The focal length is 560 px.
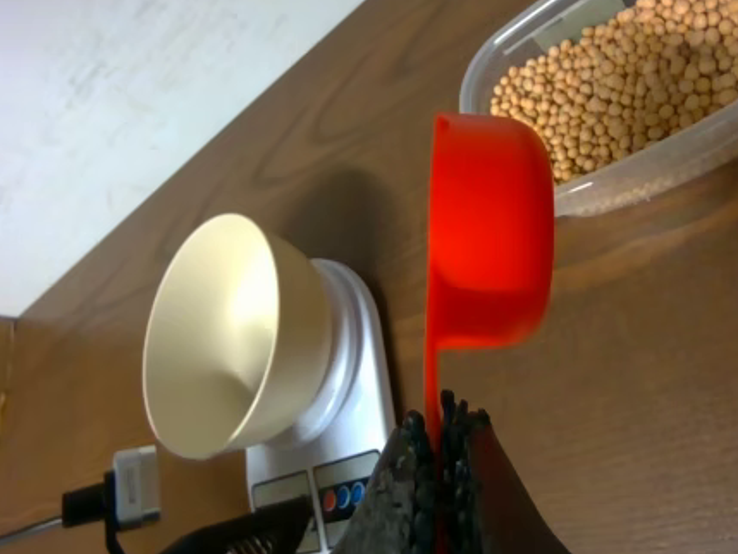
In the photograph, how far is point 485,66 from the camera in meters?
0.306

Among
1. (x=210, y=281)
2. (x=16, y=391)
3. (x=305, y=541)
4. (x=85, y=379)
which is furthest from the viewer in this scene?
(x=16, y=391)

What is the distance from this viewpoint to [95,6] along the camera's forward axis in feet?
1.655

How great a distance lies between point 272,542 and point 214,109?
18.06 inches

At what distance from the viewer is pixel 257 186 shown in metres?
0.583

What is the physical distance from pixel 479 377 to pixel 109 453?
20.62 inches

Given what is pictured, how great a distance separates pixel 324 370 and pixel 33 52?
1.395ft

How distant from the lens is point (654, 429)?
27.0cm

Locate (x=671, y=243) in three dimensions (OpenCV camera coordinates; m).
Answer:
(0.161, -0.018, 0.282)

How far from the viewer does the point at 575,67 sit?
0.954 ft

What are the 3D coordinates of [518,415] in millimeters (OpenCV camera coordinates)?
(89, 82, 325)

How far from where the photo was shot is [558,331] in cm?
31.8

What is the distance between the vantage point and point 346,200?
1.572 feet

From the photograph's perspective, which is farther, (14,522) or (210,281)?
(14,522)

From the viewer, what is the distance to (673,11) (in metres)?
0.255

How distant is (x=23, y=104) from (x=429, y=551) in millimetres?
680

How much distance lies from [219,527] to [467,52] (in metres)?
0.367

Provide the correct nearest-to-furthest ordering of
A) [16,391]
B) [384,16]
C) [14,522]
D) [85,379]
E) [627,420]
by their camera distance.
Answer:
[627,420] → [384,16] → [85,379] → [14,522] → [16,391]

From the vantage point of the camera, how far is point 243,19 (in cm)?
53.1

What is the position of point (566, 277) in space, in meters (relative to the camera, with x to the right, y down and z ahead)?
(0.118, 0.000, 0.321)

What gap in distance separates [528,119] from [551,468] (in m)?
0.194

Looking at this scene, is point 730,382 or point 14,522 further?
point 14,522

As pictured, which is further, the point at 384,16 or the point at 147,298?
the point at 147,298
